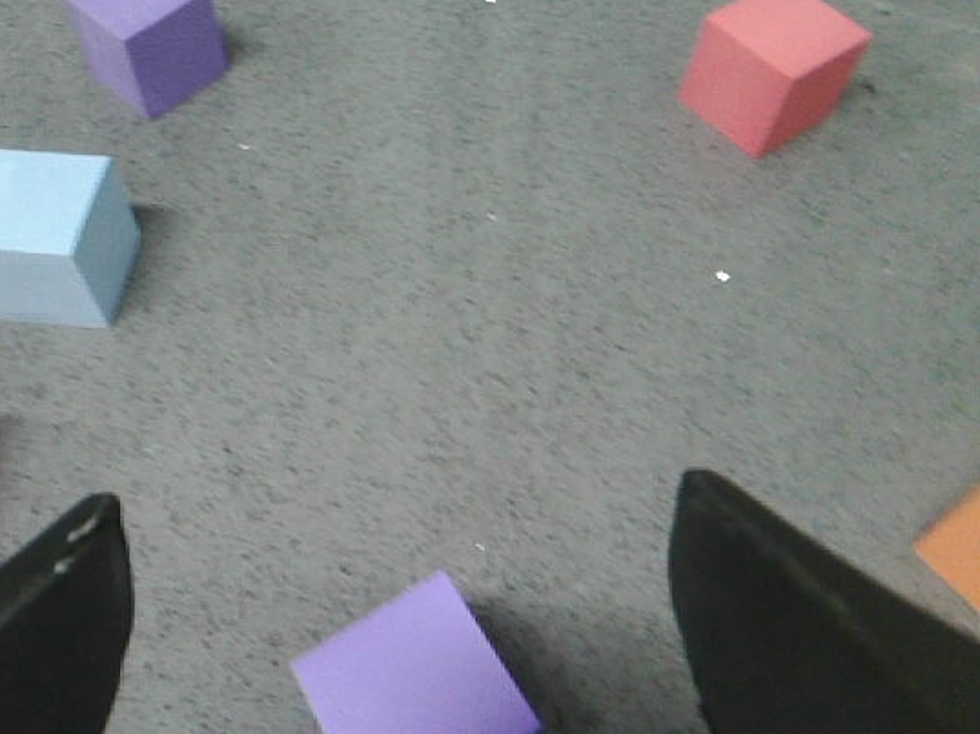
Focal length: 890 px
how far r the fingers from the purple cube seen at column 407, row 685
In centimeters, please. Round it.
20
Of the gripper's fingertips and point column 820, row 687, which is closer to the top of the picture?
the gripper's fingertips
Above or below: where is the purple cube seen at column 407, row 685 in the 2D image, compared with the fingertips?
below
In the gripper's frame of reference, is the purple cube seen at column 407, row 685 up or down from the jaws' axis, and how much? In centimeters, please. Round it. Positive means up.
-15
